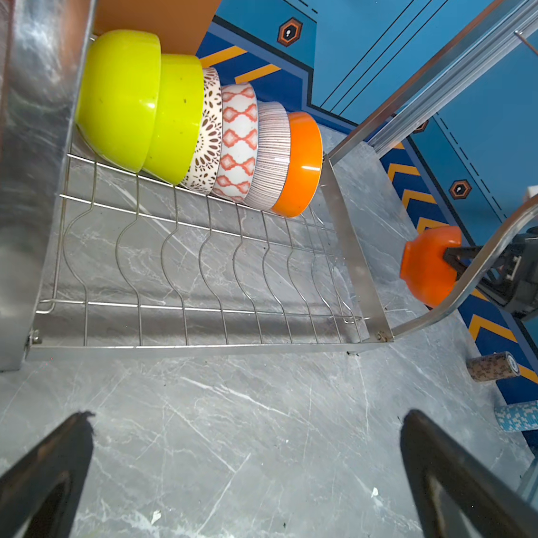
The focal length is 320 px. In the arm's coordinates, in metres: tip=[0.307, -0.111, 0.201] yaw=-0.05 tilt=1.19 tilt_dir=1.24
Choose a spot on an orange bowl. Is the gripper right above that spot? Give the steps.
Orange bowl: pixel (304, 168)
Where the gripper would land: (95, 468)
Error right in the picture ≈ 0.115 m
Error up in the picture ≈ 0.245 m
Picture right, in the arm's axes = (cos(yaw), sin(yaw)) = (cos(-0.05), sin(-0.05)) = (0.999, -0.050)
Picture up, in the arm's axes = (-sin(yaw), cos(yaw)) = (0.050, 0.999)
Move = error right * picture right + error up * picture up = 0.115 * (0.999, -0.050) + 0.245 * (0.050, 0.999) = (0.127, 0.239) m
New position = tip + move = (0.307, -0.111) + (0.127, 0.239) = (0.434, 0.128) m
Distance to move = sqrt(0.127^2 + 0.239^2) = 0.271 m
Lined up (within 0.02 m)? 0.271 >= 0.02, so no
